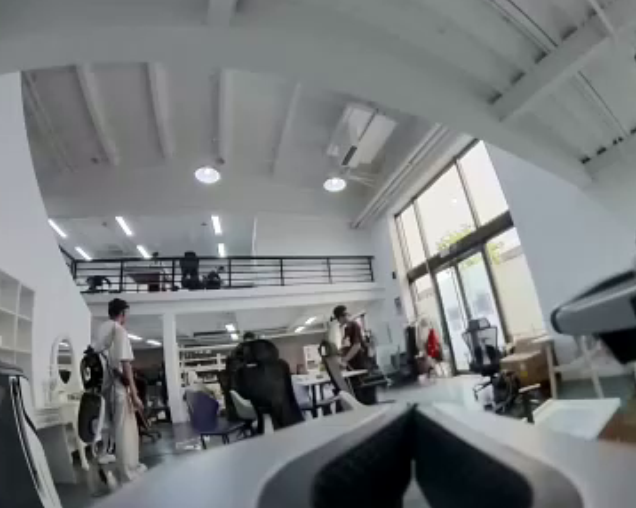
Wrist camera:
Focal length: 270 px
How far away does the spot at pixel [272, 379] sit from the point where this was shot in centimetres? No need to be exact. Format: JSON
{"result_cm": 178}
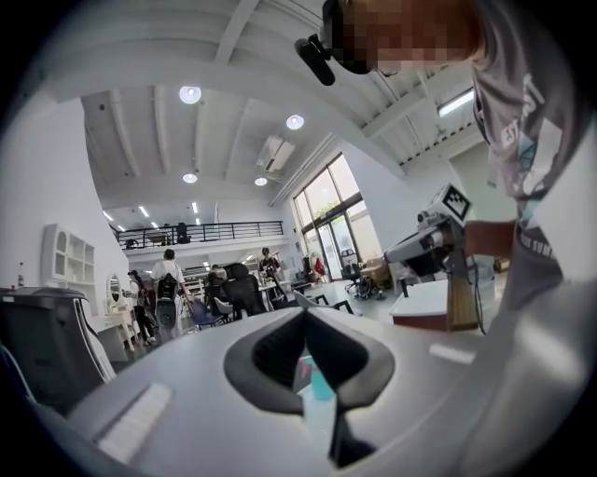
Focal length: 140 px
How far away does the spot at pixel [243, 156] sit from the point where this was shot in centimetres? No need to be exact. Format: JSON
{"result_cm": 523}
